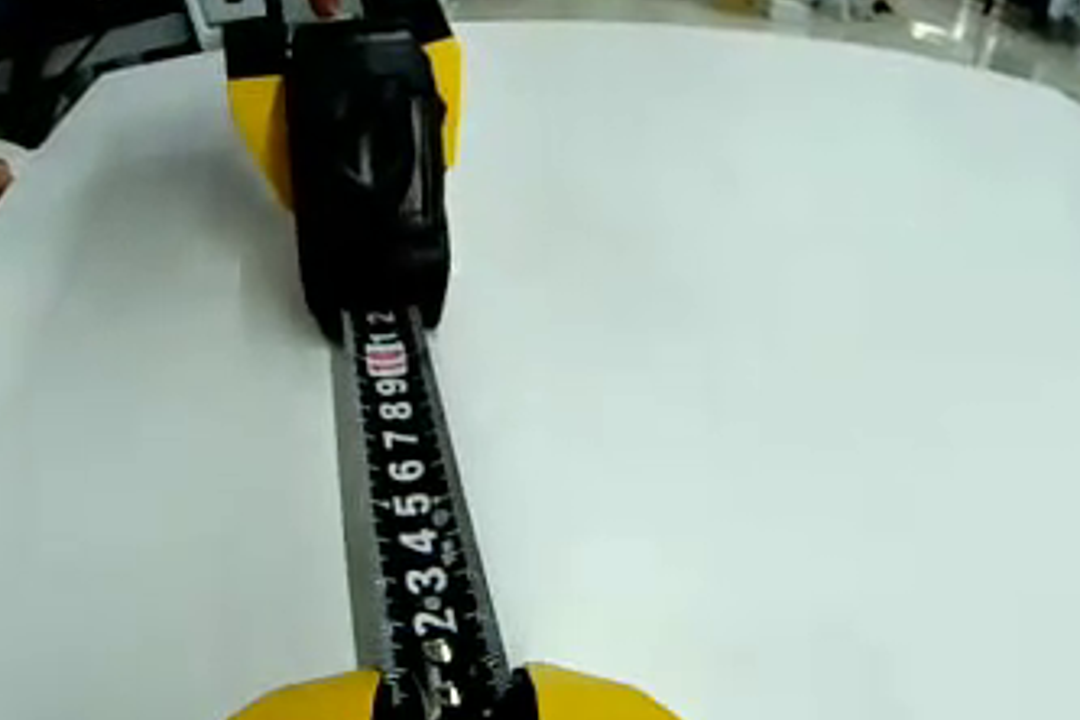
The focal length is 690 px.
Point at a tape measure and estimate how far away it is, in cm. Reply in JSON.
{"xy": [423, 598], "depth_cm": 12.9}
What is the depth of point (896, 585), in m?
0.131
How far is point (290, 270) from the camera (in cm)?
25.1
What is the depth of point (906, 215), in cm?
27.8
